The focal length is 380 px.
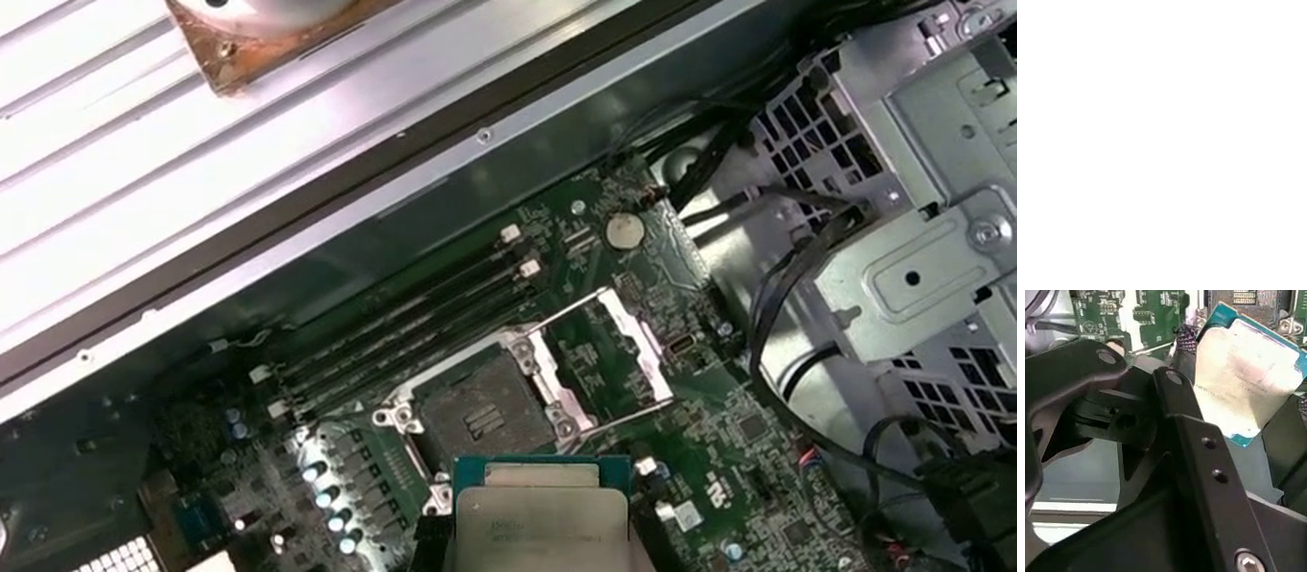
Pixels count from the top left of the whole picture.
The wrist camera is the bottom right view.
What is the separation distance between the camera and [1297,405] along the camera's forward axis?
0.458ft

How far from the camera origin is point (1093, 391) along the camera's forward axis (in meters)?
0.100

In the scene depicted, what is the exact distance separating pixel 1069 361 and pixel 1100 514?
0.556 feet

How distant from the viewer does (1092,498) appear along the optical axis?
0.250 metres

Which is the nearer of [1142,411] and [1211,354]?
[1142,411]

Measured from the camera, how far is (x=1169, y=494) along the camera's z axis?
79 millimetres

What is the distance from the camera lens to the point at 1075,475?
0.895ft

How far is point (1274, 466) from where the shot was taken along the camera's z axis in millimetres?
138

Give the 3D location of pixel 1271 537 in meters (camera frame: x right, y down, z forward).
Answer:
(0.022, 0.022, 0.079)

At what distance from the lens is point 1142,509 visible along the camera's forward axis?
0.240 ft

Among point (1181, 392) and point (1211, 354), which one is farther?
point (1211, 354)

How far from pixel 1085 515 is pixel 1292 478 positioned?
0.528 feet

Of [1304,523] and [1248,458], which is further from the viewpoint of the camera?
[1248,458]

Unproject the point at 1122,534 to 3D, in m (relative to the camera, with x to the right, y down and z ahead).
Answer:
(-0.007, 0.017, 0.067)

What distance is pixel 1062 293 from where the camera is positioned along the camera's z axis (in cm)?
33.1

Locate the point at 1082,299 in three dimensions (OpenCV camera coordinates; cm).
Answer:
(-6.9, -11.0, 31.9)

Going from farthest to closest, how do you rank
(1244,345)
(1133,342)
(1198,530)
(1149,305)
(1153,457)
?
(1149,305), (1133,342), (1244,345), (1153,457), (1198,530)

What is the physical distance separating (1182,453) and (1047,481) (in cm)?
20.6

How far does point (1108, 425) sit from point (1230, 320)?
5.9cm

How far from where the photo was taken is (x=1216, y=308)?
0.132 metres

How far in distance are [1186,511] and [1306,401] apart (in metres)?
0.090

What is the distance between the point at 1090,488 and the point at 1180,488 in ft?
0.621

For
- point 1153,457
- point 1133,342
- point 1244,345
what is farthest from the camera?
point 1133,342
